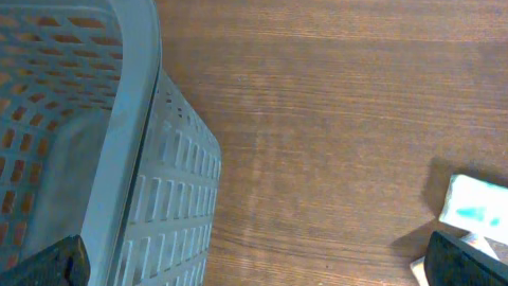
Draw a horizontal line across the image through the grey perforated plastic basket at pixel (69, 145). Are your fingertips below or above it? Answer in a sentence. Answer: The fingertips appear below the grey perforated plastic basket at pixel (69, 145) in the image.
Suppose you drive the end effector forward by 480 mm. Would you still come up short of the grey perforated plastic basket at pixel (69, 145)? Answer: no
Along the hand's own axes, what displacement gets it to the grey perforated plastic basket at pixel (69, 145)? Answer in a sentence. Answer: You'd move 252 mm to the left, 144 mm down and 326 mm forward.
